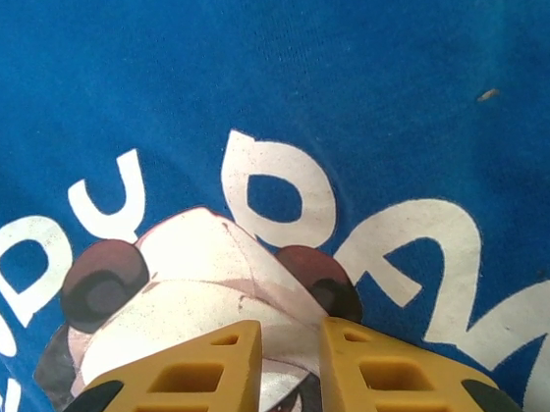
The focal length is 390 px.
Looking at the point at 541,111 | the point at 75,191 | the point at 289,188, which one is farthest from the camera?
the point at 75,191

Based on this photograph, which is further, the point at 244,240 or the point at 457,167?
the point at 244,240

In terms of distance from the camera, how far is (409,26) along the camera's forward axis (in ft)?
0.224

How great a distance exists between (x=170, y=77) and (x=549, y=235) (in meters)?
0.087

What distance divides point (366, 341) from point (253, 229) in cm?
3.6

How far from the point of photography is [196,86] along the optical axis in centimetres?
8.9

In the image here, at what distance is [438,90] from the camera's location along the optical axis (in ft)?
0.232

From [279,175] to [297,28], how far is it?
31 mm

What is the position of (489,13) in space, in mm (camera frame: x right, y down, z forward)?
(37, -33, 64)

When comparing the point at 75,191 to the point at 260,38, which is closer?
the point at 260,38

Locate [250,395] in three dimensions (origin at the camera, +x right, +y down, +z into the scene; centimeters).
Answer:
(-0.5, 3.6, 7.4)

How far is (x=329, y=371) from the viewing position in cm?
7.5

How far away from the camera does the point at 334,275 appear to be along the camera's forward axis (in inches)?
3.61

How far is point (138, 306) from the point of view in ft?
0.357

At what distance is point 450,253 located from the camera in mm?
80

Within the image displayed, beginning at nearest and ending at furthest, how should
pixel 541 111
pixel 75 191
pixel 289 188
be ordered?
pixel 541 111 < pixel 289 188 < pixel 75 191

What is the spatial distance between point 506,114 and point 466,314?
0.043 metres

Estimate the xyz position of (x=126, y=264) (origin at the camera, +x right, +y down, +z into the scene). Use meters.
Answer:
(-0.041, 0.016, 0.110)

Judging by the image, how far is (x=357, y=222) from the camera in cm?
8.6

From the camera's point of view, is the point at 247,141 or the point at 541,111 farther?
the point at 247,141

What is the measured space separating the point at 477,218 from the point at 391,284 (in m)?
0.024

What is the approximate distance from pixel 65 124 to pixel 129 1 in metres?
0.039

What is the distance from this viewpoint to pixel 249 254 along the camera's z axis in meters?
0.096
